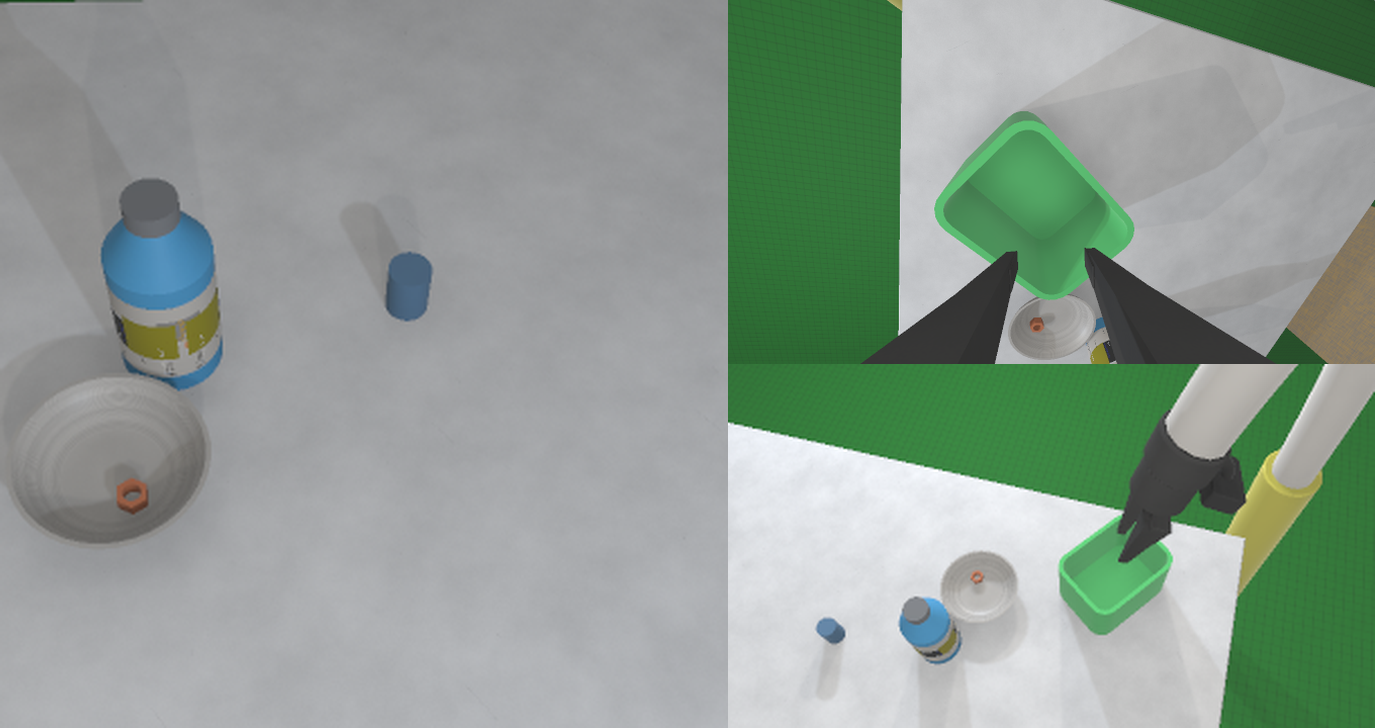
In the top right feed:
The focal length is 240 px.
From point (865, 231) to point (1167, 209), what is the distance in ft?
3.861

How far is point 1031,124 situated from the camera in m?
0.150

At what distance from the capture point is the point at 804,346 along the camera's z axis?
115.9 centimetres

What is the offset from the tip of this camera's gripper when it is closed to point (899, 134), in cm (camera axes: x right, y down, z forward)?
(-56.6, -22.1, 76.0)

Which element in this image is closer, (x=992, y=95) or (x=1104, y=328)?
(x=992, y=95)

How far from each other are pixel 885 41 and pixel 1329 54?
175.3 cm

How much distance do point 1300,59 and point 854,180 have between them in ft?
6.181

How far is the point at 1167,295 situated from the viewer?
0.341m

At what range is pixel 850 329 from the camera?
3.813 ft

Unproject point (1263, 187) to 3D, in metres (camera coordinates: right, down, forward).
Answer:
(0.265, 0.007, 0.299)

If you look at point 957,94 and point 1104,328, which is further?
point 1104,328

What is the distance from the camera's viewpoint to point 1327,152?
0.967 ft

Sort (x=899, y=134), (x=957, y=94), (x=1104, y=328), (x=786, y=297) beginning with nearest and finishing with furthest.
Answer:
(x=957, y=94) → (x=1104, y=328) → (x=899, y=134) → (x=786, y=297)

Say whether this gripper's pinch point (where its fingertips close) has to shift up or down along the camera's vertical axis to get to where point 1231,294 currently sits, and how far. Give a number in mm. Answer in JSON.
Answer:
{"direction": "down", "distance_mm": 127}

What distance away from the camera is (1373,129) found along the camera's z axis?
11.51 inches

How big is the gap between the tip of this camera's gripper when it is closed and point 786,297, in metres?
1.558

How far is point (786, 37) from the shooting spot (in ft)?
2.466

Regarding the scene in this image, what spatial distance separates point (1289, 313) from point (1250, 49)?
429 millimetres

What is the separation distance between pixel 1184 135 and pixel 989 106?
0.673 feet

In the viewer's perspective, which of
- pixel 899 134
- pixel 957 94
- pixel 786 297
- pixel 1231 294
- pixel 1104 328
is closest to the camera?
pixel 957 94

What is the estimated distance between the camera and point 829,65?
0.792 m

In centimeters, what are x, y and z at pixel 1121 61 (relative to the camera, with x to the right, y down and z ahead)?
(6.6, -11.3, 22.4)

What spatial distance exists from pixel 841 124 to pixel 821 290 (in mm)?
770

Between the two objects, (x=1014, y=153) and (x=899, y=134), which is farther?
(x=899, y=134)

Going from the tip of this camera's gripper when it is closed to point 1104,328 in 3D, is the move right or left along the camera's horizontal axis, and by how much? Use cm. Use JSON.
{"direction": "right", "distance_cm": 7.1}

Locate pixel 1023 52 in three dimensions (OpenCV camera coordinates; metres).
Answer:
(-0.024, -0.113, 0.211)

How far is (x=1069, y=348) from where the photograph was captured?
0.321m
